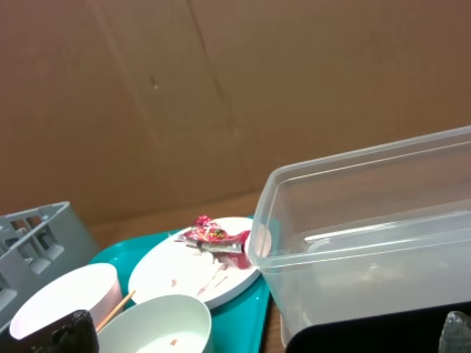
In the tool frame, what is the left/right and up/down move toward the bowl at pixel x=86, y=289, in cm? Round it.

The gripper should go 23 cm to the left and 22 cm down.

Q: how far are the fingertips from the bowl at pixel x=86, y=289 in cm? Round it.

44 cm, roughly.

